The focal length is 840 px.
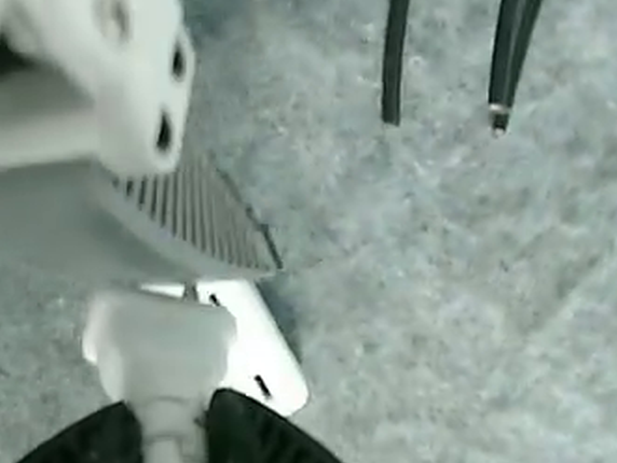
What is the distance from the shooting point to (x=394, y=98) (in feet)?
0.688

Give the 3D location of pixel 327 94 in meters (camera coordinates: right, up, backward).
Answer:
(0.004, 0.033, -0.207)

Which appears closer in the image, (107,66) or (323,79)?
(107,66)

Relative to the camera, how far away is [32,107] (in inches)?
4.32

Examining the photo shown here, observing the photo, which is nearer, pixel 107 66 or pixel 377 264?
pixel 107 66

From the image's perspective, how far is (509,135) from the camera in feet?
0.702

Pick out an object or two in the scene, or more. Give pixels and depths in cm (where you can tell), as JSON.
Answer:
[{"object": "white outlet socket", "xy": [254, 359], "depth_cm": 20.1}, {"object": "grey carpet", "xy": [589, 372], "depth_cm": 22.2}, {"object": "white two-prong plug", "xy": [157, 344]}]

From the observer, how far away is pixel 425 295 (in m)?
0.215

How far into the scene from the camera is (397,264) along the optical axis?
0.700 feet

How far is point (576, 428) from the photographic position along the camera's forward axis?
0.733 feet

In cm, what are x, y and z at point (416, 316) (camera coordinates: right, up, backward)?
(2.7, -2.2, -21.5)

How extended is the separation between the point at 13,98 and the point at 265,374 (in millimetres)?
112

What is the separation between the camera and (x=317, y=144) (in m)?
0.208

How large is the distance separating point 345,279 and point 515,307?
44 millimetres

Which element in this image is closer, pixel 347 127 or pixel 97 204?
pixel 97 204

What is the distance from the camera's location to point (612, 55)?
0.709ft

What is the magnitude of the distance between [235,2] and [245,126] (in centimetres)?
2.9

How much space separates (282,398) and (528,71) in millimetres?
101
